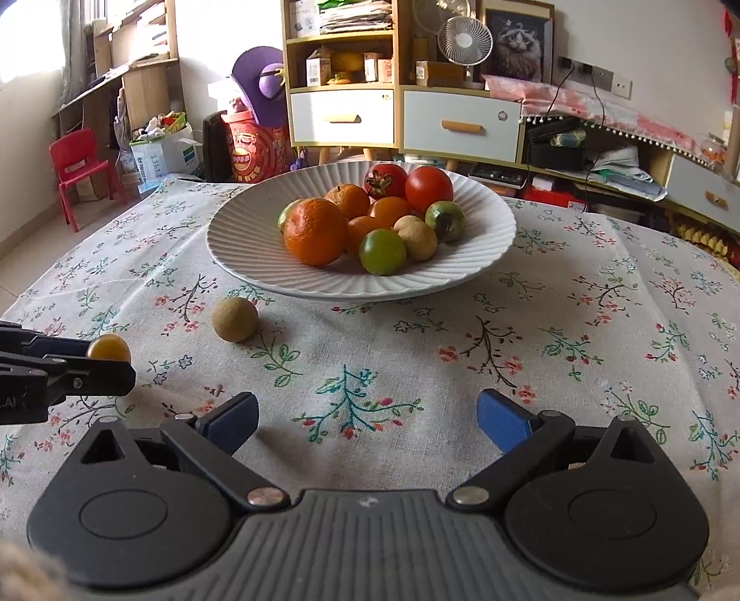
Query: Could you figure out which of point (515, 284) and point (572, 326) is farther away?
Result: The more distant is point (515, 284).
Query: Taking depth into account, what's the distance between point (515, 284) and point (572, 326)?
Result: About 5.0 cm apart.
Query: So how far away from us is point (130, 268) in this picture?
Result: Around 25.4 cm.
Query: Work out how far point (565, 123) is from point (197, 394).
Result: ~107.8 cm
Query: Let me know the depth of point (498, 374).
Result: Maybe 16.1 cm.
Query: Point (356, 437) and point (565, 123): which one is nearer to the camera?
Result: Point (356, 437).
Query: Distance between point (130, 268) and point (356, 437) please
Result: Approximately 25.2 cm.
